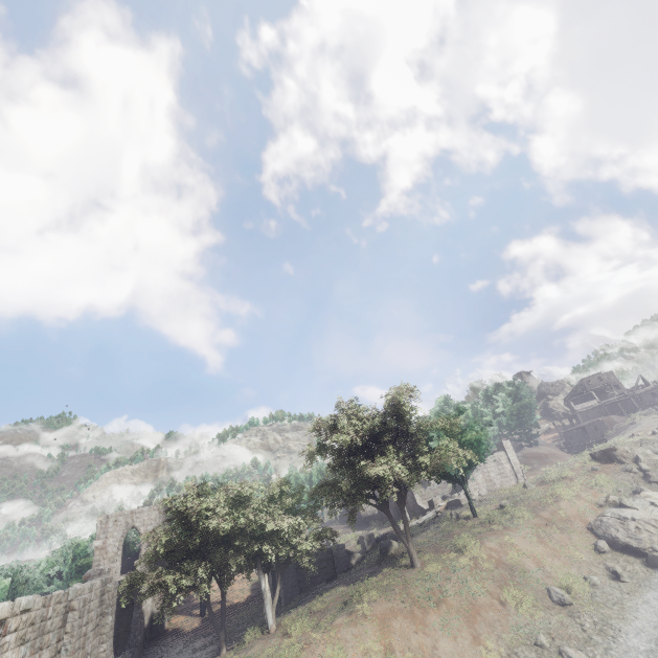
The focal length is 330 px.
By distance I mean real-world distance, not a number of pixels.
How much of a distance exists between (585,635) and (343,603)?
40.9ft

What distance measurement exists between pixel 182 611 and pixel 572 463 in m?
42.3

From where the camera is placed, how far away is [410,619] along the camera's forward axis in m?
17.0

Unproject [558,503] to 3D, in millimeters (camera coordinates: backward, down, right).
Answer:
(-27341, 14525, 18904)

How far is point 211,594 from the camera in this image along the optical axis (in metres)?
35.6

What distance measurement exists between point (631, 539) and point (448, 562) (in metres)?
12.9

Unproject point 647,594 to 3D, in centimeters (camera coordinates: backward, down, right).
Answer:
(-1844, 1492, 1777)

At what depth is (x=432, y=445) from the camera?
29036 mm

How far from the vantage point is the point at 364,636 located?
16.2 m

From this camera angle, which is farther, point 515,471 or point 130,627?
point 515,471

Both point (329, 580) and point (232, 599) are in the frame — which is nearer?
point (329, 580)

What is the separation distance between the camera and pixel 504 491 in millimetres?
37462

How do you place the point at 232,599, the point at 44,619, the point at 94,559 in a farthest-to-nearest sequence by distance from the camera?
the point at 232,599
the point at 94,559
the point at 44,619

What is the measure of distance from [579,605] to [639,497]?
13.6m

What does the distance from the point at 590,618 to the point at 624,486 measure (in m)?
15.6

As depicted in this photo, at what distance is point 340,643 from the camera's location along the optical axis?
15831 millimetres

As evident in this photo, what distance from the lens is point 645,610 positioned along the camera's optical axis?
1730 cm

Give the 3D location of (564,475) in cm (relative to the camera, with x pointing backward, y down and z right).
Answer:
(-3160, 1408, 2242)

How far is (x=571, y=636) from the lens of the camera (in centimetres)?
1596

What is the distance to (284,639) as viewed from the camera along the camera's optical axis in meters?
17.6

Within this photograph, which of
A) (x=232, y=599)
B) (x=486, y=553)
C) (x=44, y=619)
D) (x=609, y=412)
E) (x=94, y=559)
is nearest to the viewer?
(x=44, y=619)

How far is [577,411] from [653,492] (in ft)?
178

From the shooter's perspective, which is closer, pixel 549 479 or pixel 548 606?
pixel 548 606
